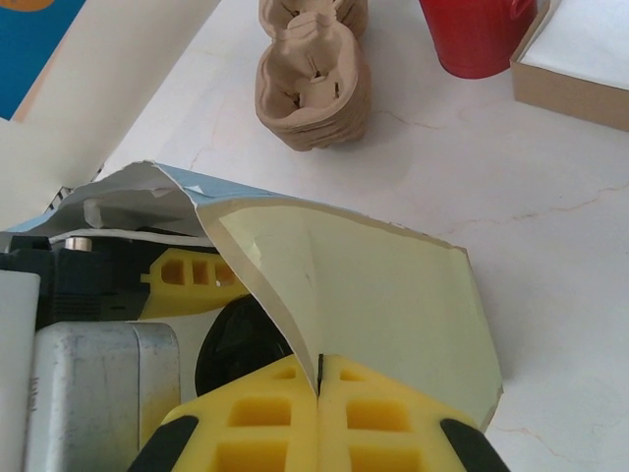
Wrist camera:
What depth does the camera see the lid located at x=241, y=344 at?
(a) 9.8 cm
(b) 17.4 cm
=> b
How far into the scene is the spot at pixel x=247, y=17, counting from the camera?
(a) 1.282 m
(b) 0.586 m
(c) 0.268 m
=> b
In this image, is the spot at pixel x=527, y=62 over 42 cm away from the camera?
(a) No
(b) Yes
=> a
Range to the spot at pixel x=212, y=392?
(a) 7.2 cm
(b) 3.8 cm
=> a
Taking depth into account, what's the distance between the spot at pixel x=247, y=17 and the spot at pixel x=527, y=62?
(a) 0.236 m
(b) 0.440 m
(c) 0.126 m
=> b
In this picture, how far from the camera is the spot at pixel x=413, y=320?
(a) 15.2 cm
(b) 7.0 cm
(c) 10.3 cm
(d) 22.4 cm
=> a
